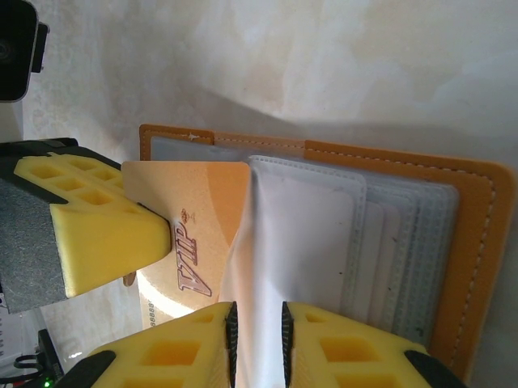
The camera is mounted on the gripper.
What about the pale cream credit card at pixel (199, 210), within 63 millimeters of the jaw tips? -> Yes.
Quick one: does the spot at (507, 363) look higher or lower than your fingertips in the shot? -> Lower.
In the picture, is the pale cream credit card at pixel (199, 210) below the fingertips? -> No.
